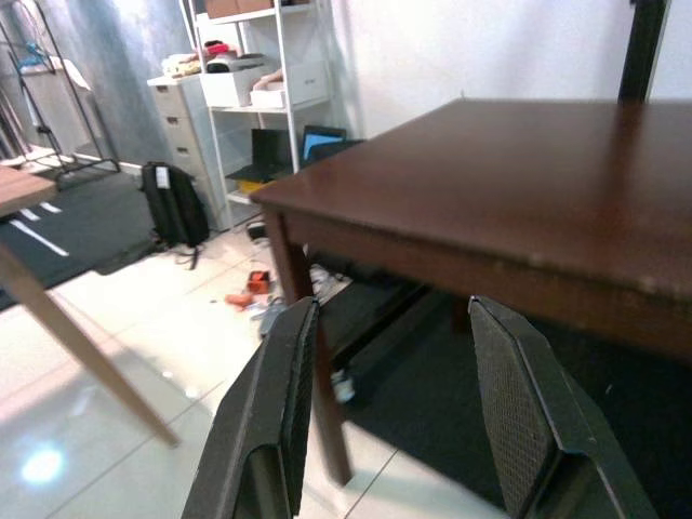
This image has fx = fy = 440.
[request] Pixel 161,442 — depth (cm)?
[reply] 104.3 cm
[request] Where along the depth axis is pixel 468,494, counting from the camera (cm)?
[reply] 80.3 cm
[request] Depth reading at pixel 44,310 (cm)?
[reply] 83.4 cm
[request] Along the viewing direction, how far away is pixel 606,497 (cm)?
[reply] 6.1 cm
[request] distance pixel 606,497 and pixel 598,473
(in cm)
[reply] 0.3 cm
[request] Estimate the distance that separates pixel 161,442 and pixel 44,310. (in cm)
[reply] 42.5 cm
